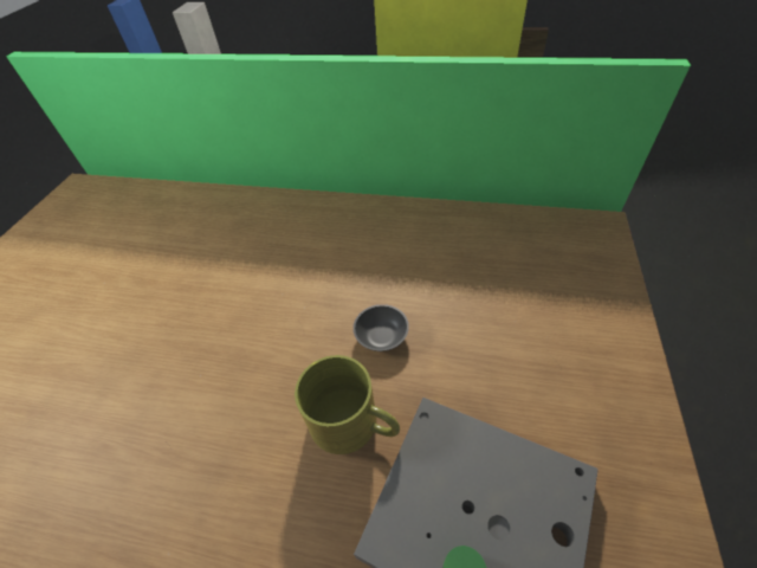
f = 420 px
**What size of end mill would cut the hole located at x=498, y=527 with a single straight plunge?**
0.022 metres

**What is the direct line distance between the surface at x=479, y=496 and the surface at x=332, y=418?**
0.194 metres

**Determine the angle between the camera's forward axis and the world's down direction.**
41°

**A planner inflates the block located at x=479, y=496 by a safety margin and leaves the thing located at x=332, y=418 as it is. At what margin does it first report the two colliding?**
0.011 metres

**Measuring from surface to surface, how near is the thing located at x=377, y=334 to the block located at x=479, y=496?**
0.082 metres

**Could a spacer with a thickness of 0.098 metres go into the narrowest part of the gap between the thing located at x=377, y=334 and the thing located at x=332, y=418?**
no

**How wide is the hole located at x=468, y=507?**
0.013 metres

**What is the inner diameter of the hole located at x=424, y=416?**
0.011 metres

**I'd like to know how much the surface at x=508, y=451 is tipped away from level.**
0°

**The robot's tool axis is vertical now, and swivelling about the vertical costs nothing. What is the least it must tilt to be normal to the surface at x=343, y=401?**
0°

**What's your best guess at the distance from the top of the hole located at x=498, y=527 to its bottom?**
0.005 metres

